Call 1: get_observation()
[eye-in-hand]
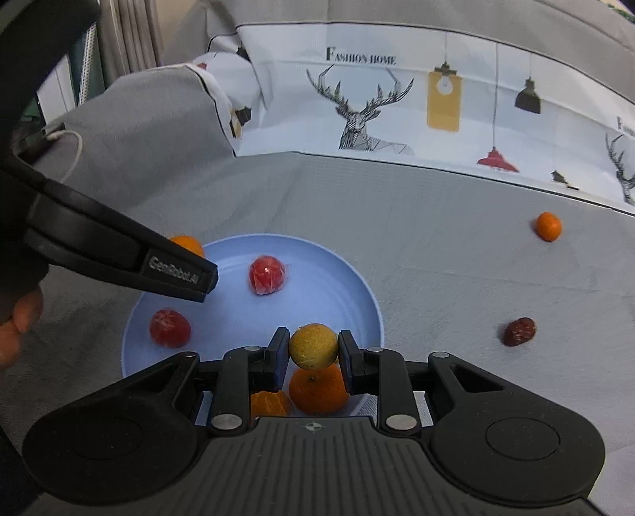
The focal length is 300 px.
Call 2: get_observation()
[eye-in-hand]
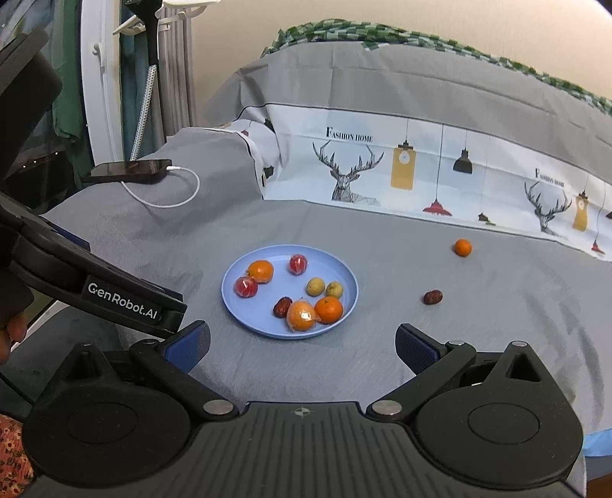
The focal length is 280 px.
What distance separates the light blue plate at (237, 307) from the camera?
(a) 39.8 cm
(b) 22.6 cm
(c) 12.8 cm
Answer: a
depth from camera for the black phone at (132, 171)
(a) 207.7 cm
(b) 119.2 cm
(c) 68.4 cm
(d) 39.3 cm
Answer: d
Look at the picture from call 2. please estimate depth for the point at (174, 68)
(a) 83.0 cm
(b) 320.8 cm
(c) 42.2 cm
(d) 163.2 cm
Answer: a
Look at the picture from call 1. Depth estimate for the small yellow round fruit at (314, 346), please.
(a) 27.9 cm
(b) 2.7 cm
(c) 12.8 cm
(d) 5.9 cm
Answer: c
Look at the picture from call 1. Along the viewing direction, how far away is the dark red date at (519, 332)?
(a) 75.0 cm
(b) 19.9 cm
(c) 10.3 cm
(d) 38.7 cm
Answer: b
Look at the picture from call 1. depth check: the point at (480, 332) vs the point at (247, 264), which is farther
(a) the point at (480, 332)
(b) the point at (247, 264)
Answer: b
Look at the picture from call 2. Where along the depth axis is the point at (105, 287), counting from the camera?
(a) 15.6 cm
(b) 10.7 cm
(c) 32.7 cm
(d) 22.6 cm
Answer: b
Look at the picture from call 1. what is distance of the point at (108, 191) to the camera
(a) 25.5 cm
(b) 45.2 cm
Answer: a
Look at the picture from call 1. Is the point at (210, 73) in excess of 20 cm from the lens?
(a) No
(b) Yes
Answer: b
